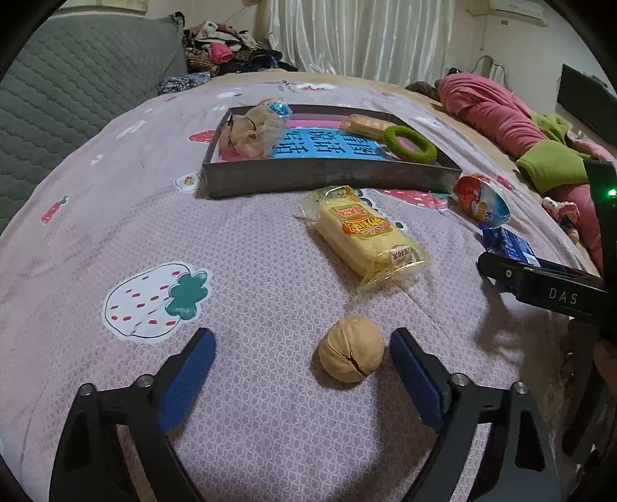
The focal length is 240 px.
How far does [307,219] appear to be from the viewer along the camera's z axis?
0.636ft

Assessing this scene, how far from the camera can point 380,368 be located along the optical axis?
0.110 meters

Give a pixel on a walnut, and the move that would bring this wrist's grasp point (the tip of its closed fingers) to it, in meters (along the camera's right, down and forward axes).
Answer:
[351,354], offset (0.021, 0.005, -0.031)

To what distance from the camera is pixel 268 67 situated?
4.479 ft

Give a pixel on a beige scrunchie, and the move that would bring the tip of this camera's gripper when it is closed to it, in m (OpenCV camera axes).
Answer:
(251, 129), offset (-0.063, -0.194, 0.115)

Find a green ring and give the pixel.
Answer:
(410, 143)

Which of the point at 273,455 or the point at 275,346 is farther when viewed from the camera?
the point at 275,346

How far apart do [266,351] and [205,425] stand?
5.0 centimetres

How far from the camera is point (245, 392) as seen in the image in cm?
10.0

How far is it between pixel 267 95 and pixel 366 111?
27.5 centimetres

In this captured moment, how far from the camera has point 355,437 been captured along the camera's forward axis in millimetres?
86

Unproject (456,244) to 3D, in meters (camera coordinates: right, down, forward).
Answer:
(0.130, -0.018, 0.176)

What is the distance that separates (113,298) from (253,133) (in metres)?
0.226

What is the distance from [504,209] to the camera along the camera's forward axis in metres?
0.180

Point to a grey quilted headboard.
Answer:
(58, 97)

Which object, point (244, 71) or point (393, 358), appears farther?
point (244, 71)

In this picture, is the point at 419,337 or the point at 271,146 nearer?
the point at 419,337

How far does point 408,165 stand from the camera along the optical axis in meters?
0.226

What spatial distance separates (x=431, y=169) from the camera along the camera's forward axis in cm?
23.1

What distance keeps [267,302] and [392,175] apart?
0.630 feet

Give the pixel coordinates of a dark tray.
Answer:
[328, 180]

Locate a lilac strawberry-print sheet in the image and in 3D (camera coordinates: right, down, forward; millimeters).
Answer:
[116, 232], at (-168, -29, 163)

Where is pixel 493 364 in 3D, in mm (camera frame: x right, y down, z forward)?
(116, 62, 103)
